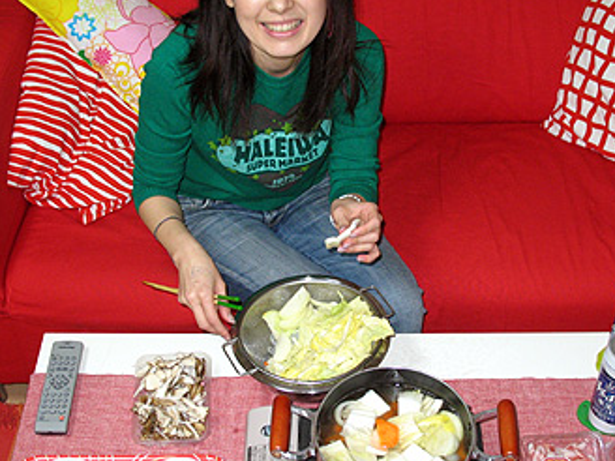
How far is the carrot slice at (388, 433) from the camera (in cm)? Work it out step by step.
Edge pixels: (386, 418), (386, 449)
Actual span across the line of sight: about 4.5 cm
Span in the image = 449 - 418 = 31 px
Focal length: about 830 px
Depth = focal length * actual span / span in the image = 830 * 4.5 / 31 = 120.5 cm
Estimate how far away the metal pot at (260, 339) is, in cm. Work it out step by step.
Edge pixels: (221, 347), (389, 347)
Actual span across the line of sight: about 28.9 cm
Span in the image = 389 - 221 = 168 px
Depth = focal length * actual span / span in the image = 830 * 28.9 / 168 = 142.8 cm
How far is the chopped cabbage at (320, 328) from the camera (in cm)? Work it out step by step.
Edge pixels: (269, 334), (393, 334)
Actual span across the line of sight: about 20.8 cm
Span in the image = 393 - 269 = 124 px
Depth = focal length * actual span / span in the image = 830 * 20.8 / 124 = 139.2 cm
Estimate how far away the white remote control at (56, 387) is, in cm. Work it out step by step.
Edge pixels: (69, 340), (49, 435)
Actual span across the line of sight: about 17.0 cm
Span in the image = sqrt((69 - 49)^2 + (435 - 340)^2) = 97 px
Depth = focal length * actual span / span in the image = 830 * 17.0 / 97 = 145.5 cm
